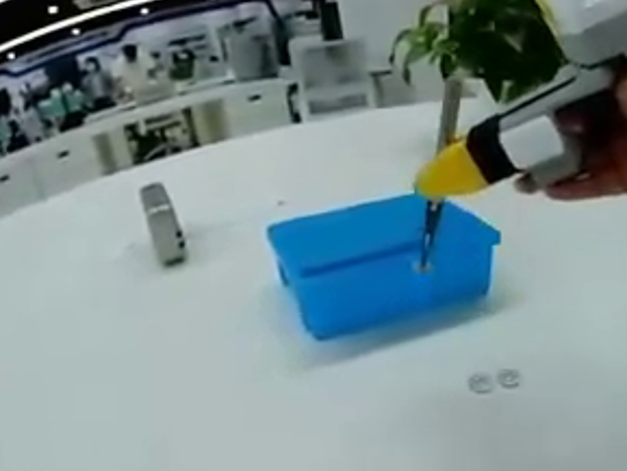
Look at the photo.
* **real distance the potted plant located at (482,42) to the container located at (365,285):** 54.1 centimetres.
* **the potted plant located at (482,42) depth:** 65.5 centimetres.
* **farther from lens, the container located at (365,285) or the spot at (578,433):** The container located at (365,285).
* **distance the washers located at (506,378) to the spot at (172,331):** 26.4 centimetres.
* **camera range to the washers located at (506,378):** 26.8 centimetres.
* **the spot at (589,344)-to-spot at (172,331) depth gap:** 8.0 centimetres.
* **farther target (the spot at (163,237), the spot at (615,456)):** The spot at (163,237).
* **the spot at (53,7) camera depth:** 447.6 centimetres.
